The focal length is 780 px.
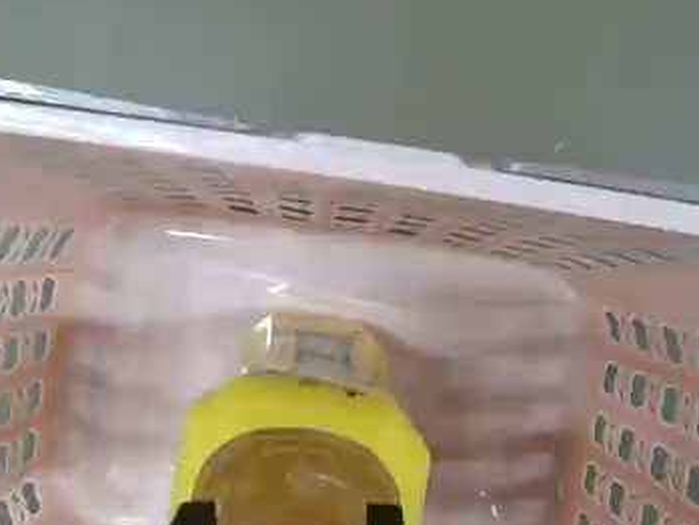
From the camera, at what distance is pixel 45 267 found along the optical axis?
313 millimetres

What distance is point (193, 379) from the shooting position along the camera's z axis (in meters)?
0.346

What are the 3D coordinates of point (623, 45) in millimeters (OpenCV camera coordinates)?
(122, -97, 352)

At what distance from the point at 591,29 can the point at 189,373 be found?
9.31 inches

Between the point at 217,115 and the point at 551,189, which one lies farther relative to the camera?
the point at 217,115

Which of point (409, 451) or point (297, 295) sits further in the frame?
point (297, 295)

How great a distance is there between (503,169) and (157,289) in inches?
7.98

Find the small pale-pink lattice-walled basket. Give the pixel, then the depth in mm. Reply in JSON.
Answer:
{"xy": [691, 231], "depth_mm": 185}

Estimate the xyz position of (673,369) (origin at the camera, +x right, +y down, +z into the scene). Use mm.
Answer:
(117, 39, 280)

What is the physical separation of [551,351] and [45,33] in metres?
0.266

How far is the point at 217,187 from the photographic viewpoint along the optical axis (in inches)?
9.69

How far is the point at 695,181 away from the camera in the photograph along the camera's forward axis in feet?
1.169

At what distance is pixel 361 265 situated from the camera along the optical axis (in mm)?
345

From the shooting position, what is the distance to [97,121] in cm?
17.8

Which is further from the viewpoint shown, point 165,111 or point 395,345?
point 395,345

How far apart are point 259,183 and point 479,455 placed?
0.637 ft

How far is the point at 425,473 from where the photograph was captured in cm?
19.3

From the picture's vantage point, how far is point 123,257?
341 mm
